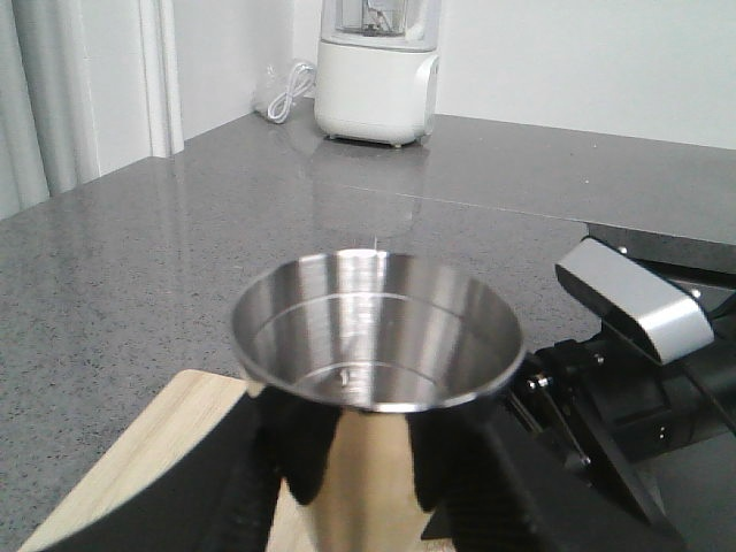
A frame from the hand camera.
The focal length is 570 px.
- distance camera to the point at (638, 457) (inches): 11
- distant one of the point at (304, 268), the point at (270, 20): point at (270, 20)
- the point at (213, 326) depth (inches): 18
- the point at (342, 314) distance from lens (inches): 5
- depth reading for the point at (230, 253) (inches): 23
